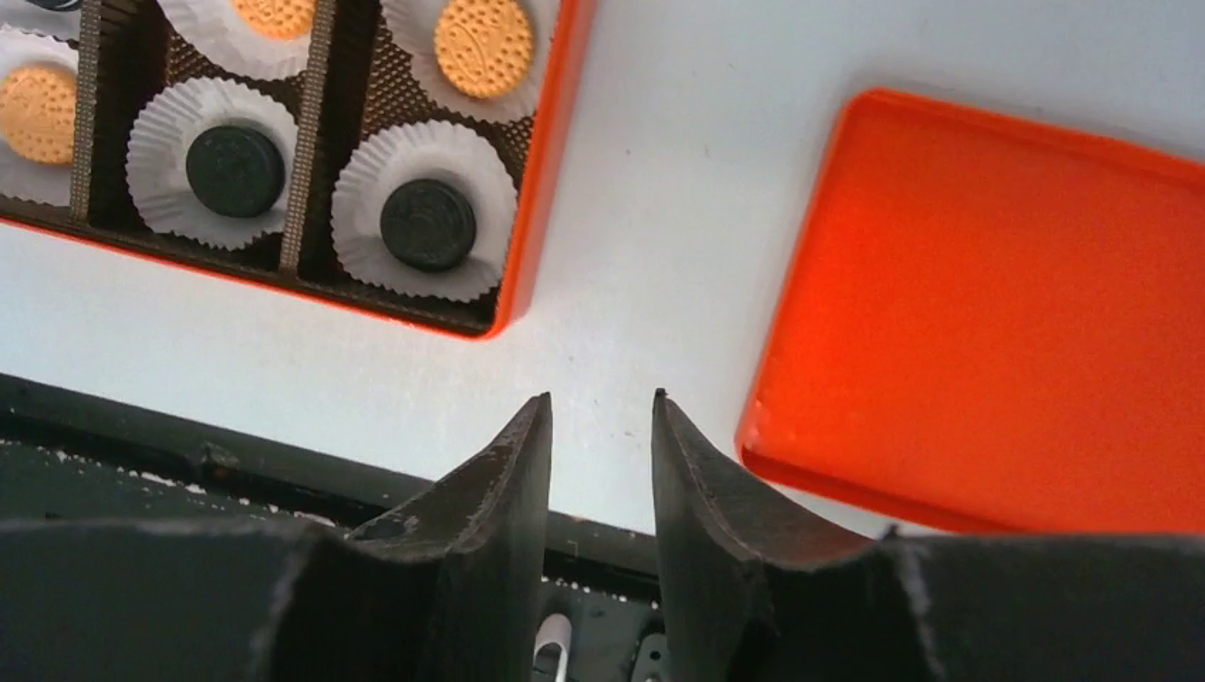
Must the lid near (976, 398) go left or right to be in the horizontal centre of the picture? Left
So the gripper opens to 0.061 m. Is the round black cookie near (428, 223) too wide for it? No
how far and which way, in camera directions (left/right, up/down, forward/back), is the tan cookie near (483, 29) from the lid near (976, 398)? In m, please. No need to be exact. 0.25 m to the left, 0.18 m up and 0.03 m back
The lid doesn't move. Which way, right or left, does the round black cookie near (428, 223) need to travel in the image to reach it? Right
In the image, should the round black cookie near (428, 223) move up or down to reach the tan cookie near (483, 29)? Up
